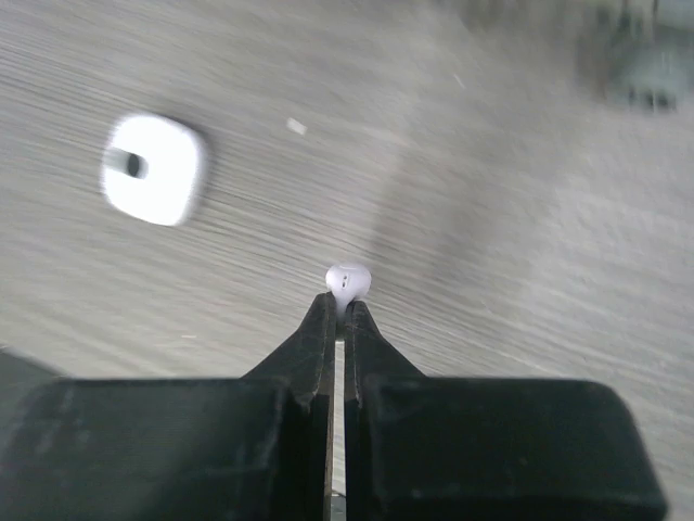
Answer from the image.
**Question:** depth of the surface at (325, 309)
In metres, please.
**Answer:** It's 0.126 m away.

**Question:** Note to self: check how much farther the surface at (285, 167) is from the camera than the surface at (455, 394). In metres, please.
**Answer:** It's 0.185 m deeper.

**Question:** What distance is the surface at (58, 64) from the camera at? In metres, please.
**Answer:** I'd estimate 0.232 m.

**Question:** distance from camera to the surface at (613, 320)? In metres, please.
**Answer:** Maybe 0.202 m.

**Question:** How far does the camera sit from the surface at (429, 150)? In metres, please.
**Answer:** Estimated at 0.204 m.

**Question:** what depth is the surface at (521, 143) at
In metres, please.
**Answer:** Close to 0.197 m.

